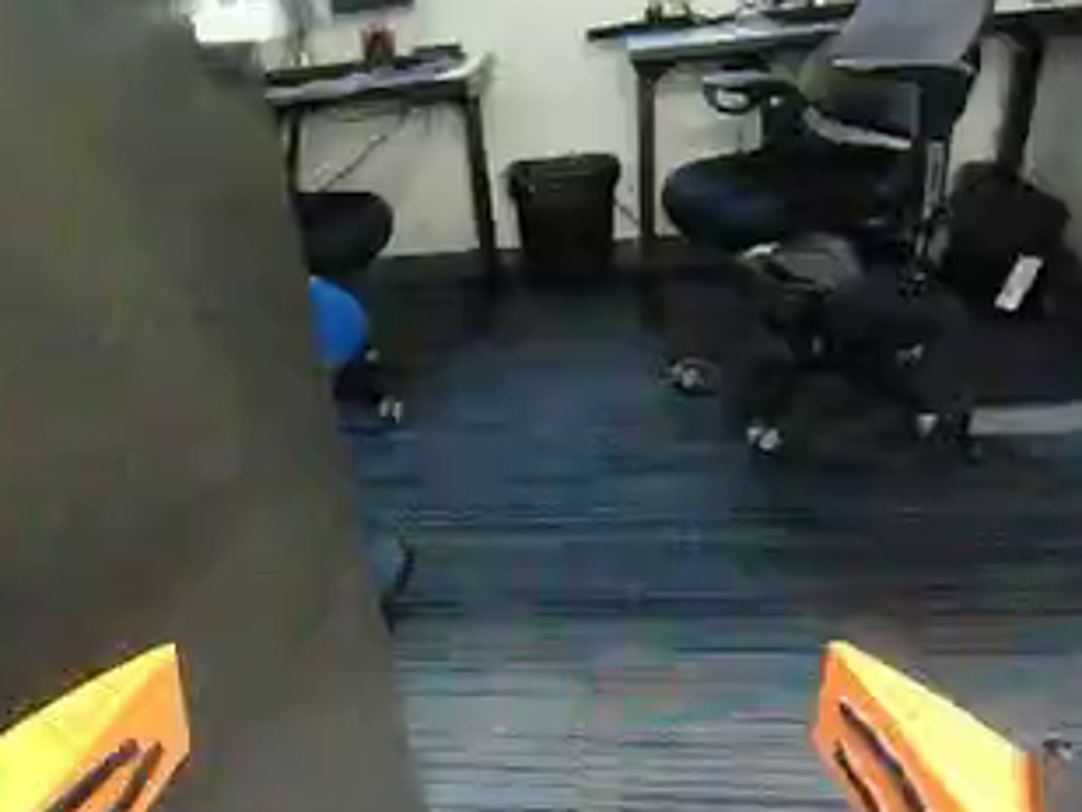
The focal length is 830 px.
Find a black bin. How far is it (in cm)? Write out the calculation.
Pixel: (562, 197)
Edges: (562, 159), (562, 281)
Size in pixels = 281 - 159 = 122 px
Physical size ≈ 39.8 cm
Distance = focal length · physical size / size in pixels = 830 · 39.8 / 122 = 270.8 cm
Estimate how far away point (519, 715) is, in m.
1.285
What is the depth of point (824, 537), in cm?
156.9
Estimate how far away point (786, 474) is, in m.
1.764
